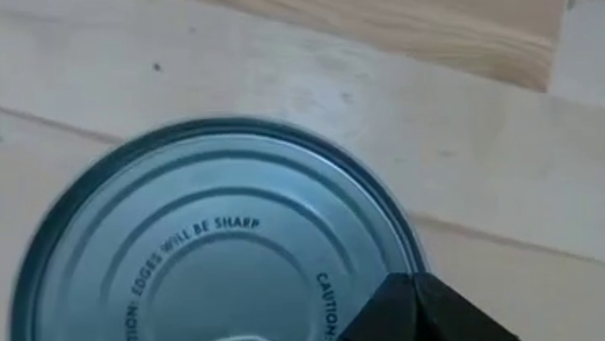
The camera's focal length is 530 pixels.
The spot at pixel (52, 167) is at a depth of 15.1 centimeters.
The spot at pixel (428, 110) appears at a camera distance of 14.9 centimeters.
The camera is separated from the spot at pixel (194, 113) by 15.2 centimeters.
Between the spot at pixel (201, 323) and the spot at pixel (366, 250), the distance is 4.7 centimeters.
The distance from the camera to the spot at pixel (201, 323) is 13.8 centimeters.
